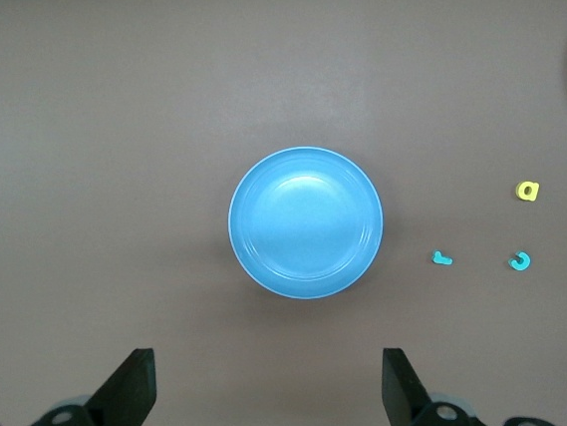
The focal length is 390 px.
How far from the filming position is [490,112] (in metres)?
0.491

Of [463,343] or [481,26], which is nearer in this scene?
[481,26]

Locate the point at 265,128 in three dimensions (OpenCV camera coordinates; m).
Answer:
(-0.023, -0.111, 0.506)

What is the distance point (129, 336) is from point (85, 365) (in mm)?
80

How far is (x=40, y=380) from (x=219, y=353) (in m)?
0.266

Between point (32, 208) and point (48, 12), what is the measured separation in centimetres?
25.6

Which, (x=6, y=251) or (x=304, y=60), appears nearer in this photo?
(x=304, y=60)

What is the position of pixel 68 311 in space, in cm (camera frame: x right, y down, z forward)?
(-30.3, 13.9, 55.0)

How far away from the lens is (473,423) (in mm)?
100

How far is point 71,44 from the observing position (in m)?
0.503

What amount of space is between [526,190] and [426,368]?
280 millimetres

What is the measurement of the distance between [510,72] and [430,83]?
0.338ft

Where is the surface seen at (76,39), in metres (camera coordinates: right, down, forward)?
(-0.268, -0.225, 0.502)

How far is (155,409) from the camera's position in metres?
0.563

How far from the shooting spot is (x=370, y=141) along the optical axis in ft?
1.649

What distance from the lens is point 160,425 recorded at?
1.857 ft

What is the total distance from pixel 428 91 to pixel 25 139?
0.537 meters

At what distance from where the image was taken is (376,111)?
19.59 inches

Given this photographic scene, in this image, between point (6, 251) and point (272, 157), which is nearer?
point (272, 157)

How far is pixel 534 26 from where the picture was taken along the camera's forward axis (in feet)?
1.559

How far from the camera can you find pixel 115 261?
53.8cm
